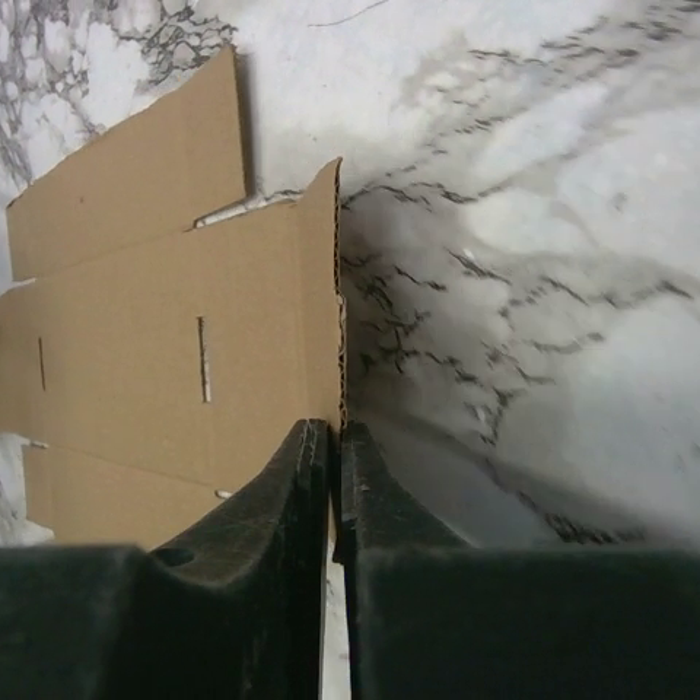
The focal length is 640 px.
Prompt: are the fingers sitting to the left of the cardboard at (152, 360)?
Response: Nope

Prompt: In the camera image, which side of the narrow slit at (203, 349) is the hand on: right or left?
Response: Right

